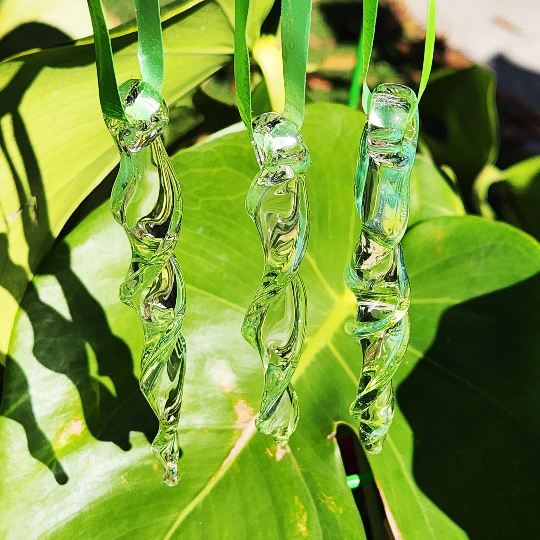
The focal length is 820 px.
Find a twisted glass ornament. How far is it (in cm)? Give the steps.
Position in the image: (154, 257)
Edges: (138, 82), (173, 484)
Apparent span = sqrt((173 - 138)^2 + (484 - 82)^2) = 404 px
True span ≈ 10.3 cm
Distance from the camera = focal length * true span / apparent span = 820 * 10.3 / 404 = 20.9 cm
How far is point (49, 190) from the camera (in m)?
0.279
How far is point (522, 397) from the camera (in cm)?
27.8
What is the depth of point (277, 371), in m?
0.226
